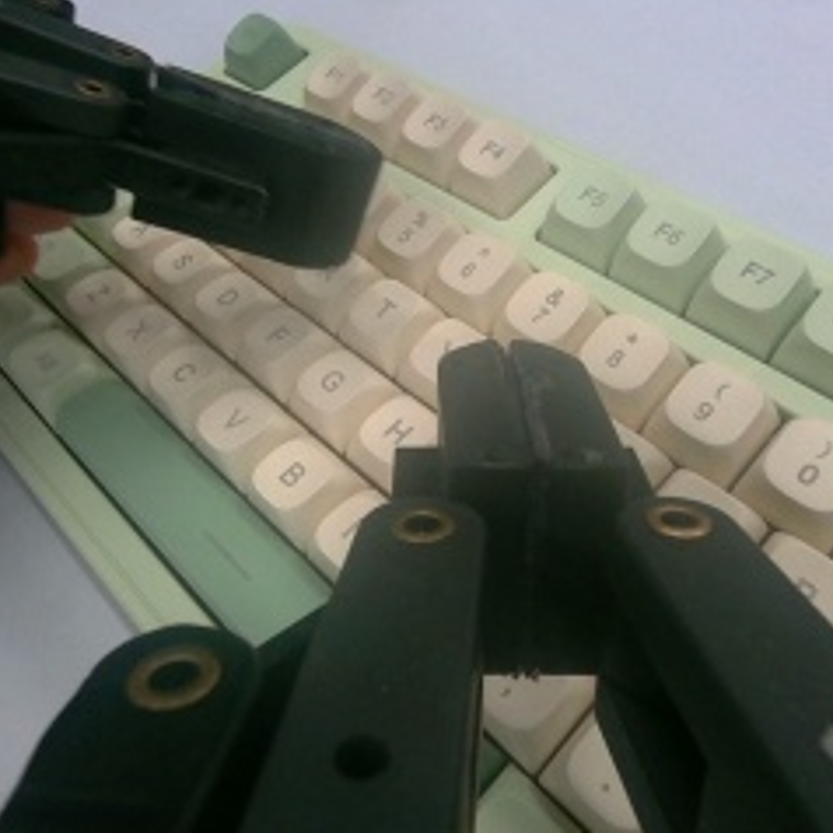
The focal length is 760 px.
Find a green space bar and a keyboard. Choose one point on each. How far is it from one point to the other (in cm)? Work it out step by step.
Green space bar: pixel (253, 579), depth ≈ 13.4 cm
Keyboard: pixel (190, 383), depth ≈ 15.9 cm
Difference across the image ≈ 4.1 cm
Depth difference = 15.9 - 13.4 = 2.5 cm
Straight-line distance = sqrt(difference across the image^2 + depth difference^2) = sqrt(4.1^2 + 2.5^2) = 4.8 cm
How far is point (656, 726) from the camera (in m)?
0.069
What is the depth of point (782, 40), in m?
0.244
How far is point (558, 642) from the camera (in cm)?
8.1
